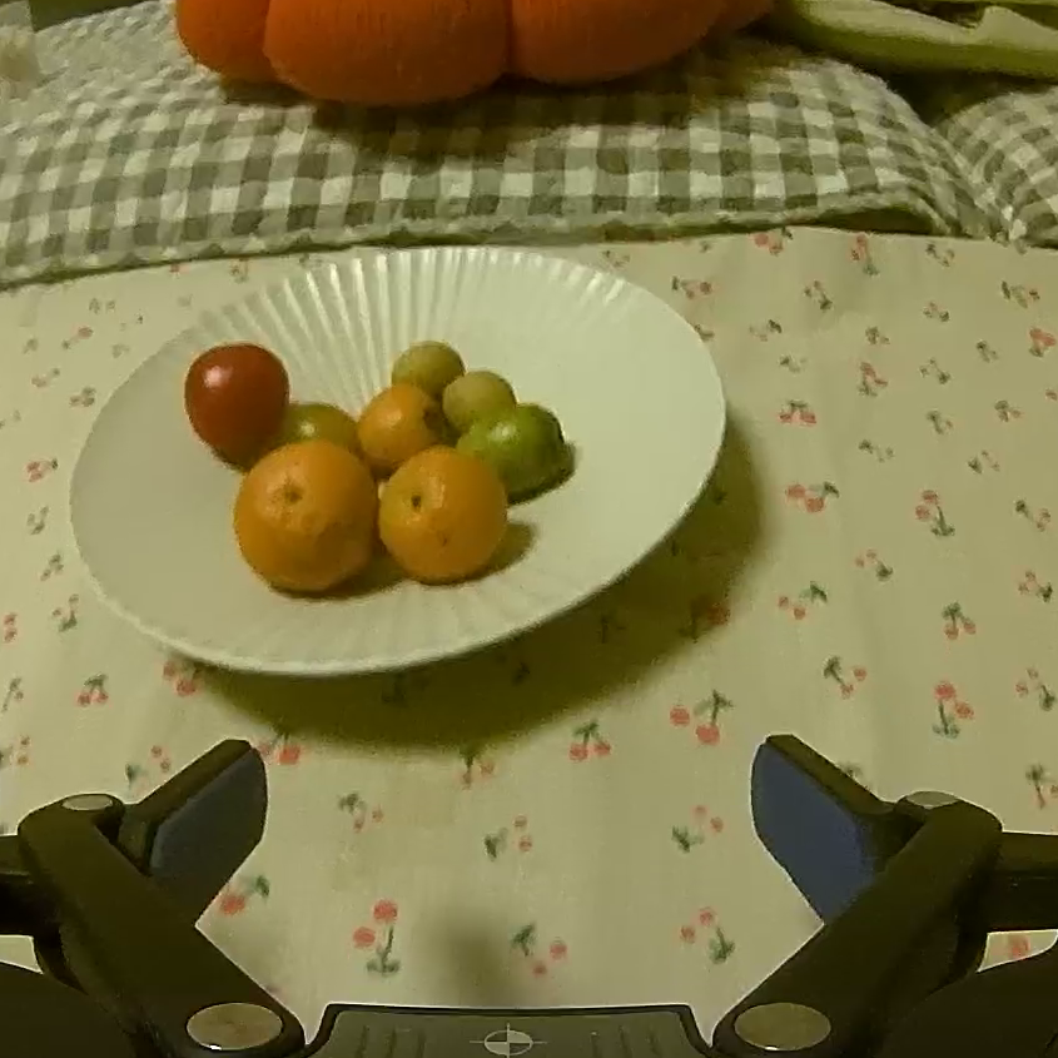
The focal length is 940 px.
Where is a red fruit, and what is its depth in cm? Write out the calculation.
Location: (236, 400)
Opposite edges: (237, 343), (237, 465)
Size in pixels = 465 − 343 = 122 px
Real size ≈ 4.2 cm
Distance = focal length × real size / size in pixels = 940 × 4.2 / 122 = 32.4 cm
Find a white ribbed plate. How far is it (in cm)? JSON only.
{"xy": [611, 366], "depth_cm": 31.7}
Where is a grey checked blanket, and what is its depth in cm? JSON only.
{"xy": [386, 165], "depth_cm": 44.6}
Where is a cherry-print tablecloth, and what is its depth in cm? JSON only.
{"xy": [1012, 566], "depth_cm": 26.8}
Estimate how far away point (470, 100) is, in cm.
46.4
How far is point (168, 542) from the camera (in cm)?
27.7
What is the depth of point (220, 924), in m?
0.210
